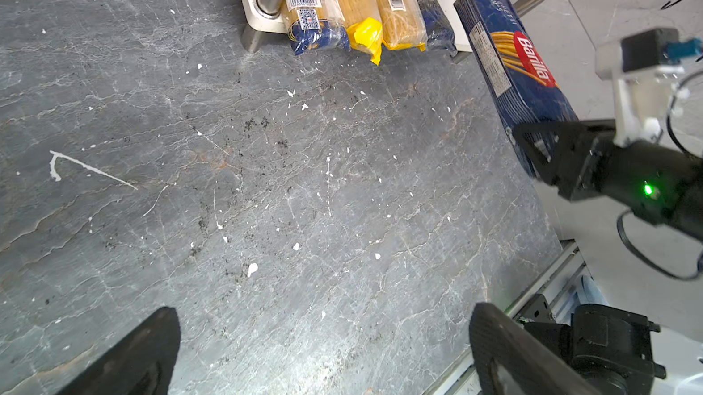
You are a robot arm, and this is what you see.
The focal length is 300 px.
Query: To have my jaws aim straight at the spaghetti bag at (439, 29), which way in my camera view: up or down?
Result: up
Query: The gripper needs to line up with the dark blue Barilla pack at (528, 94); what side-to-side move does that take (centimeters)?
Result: 23.8 cm right
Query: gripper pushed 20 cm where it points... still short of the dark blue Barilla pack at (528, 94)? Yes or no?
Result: yes
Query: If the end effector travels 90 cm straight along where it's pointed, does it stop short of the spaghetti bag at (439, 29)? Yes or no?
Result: no
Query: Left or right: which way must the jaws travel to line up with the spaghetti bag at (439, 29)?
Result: right
